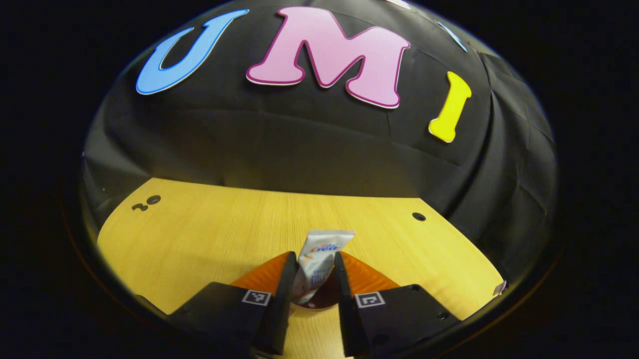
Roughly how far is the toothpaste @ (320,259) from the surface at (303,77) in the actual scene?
approximately 34.7 cm

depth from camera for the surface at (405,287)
approximately 6.4 cm

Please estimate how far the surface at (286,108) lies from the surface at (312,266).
approximately 32.3 cm

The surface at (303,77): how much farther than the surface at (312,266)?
approximately 13.5 cm

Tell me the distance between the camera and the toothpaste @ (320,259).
approximately 12.8 cm

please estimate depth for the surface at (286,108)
approximately 30.0 cm

